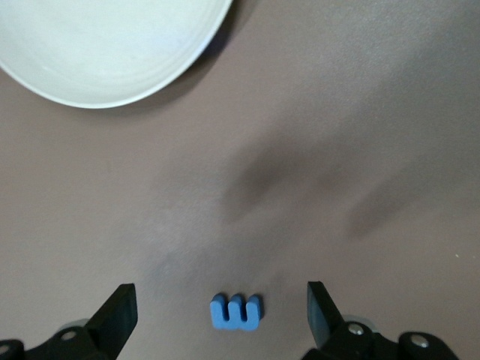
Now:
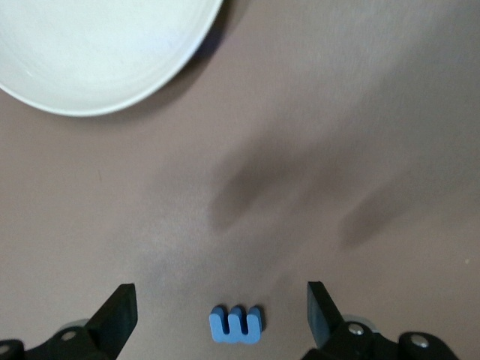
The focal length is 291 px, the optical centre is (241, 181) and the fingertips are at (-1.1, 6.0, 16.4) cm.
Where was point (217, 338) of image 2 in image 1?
[217, 325]
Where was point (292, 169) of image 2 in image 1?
[293, 165]
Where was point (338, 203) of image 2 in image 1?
[338, 199]
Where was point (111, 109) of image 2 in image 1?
[122, 102]
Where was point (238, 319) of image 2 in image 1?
[238, 307]
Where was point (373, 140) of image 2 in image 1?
[372, 139]
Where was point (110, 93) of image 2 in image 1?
[121, 87]
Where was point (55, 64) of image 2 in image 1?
[69, 59]
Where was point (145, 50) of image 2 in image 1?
[155, 47]
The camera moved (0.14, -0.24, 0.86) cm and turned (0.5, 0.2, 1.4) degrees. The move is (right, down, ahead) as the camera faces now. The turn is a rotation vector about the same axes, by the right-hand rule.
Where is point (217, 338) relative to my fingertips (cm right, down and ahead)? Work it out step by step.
In image 1: (217, 325)
Lens distortion: small
With the camera's turn undone = (217, 325) rotated by (-0.5, -0.2, -1.4) degrees = (219, 329)
Shift in y = 329 - 338 = -9 px, too small to triangulate
Estimated depth ≈ 20.9 cm
Right of the camera = (x - centre x) · depth / focal length = (217 - 241) · 20.9 / 291 = -1.7 cm
Down from the camera = (y - centre y) · depth / focal length = (338 - 181) · 20.9 / 291 = 11.3 cm
Offset = (right, down, depth) - fingertips = (-1.7, 11.3, 20.9) - (-1.1, 6.0, 16.4) = (-0.6, 5.3, 4.5) cm
If I closed now, would that point be between the fingertips? no
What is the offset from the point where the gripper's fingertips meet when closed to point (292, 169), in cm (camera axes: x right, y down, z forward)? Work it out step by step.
In image 1: (293, 165)
Lens distortion: small
With the camera's turn undone = (293, 165) rotated by (-0.5, -0.2, -1.4) degrees = (292, 166)
Shift in y = 166 - 169 = -3 px, too small to triangulate
Estimated depth ≈ 18.0 cm
Right of the camera = (x - centre x) · depth / focal length = (292 - 241) · 18.0 / 291 = 3.2 cm
Down from the camera = (y - centre y) · depth / focal length = (169 - 181) · 18.0 / 291 = -0.7 cm
Offset = (right, down, depth) - fingertips = (3.2, -0.7, 18.0) - (-1.1, 6.0, 16.4) = (4.3, -6.7, 1.6) cm
If I closed now, would that point be between the fingertips? no
